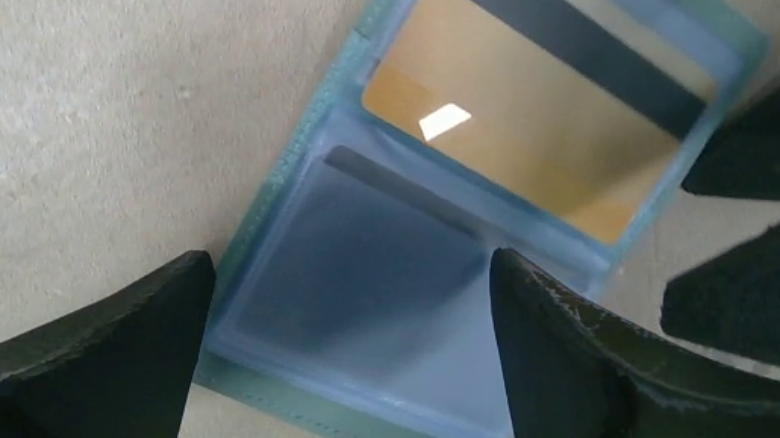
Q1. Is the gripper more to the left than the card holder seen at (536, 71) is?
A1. yes

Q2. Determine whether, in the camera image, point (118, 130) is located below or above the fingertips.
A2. above

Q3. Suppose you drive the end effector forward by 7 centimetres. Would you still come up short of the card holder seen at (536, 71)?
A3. no

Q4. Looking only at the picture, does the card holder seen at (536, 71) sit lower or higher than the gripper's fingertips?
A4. higher

